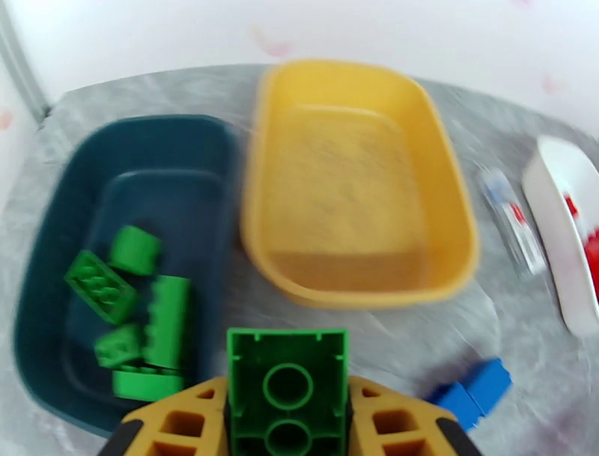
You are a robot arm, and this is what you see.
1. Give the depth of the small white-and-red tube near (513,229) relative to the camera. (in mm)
around 259 mm
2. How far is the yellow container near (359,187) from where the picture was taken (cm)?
around 28.6 cm
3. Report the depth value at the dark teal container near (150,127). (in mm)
around 242 mm
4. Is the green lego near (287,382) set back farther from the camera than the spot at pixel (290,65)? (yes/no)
no
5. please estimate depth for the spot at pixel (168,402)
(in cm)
around 7.0 cm
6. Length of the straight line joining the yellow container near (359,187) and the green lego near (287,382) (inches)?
around 9.2 in
